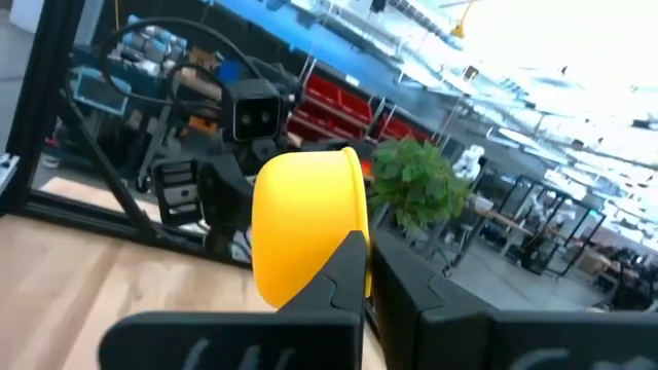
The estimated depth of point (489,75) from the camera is 4.93 m.
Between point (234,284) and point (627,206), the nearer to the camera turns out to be point (234,284).
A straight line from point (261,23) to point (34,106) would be 4.48 m long.
